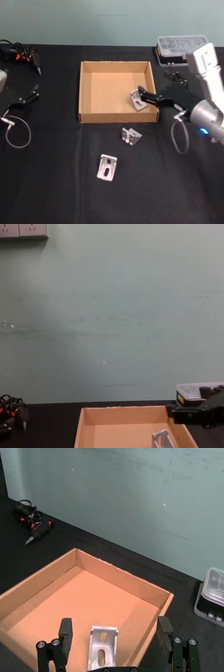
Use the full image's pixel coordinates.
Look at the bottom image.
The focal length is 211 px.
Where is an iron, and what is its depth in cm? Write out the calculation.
Pixel: (103, 647)
Edges: (89, 647), (115, 649)
Apparent span = sqrt((115 - 89)^2 + (649 - 647)^2) = 26 px
Actual span: about 3.4 cm
Depth = focal length * actual span / apparent span = 211 * 3.4 / 26 = 27.6 cm
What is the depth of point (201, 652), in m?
0.297
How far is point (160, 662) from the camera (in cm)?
27.8
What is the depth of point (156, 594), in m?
0.350
